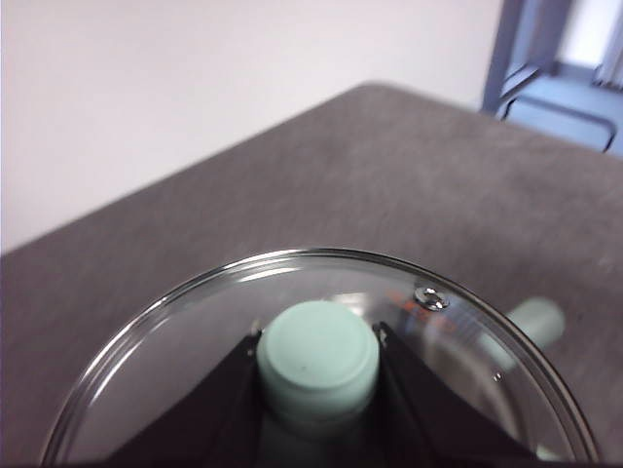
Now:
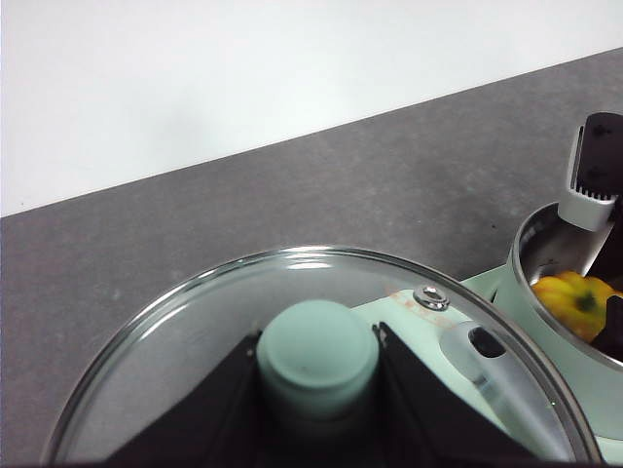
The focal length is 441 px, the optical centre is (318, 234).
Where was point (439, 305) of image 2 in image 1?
moved
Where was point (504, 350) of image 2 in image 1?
moved
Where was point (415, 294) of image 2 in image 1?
moved
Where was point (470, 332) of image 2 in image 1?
moved
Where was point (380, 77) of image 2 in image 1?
[98, 160]
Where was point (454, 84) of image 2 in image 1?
[200, 149]
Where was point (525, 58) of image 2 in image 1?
[270, 110]
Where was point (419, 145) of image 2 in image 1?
[165, 231]
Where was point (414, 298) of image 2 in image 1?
moved
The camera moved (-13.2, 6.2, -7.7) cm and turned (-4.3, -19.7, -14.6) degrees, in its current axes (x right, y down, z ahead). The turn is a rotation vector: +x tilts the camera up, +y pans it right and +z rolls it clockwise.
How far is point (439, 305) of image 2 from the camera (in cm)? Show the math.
Same point in image 1: it moved, so can't triangulate
Depth by eye ≈ 17.1 cm
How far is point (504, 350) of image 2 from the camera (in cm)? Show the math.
Same point in image 1: it moved, so can't triangulate
Depth by eye ≈ 15.5 cm
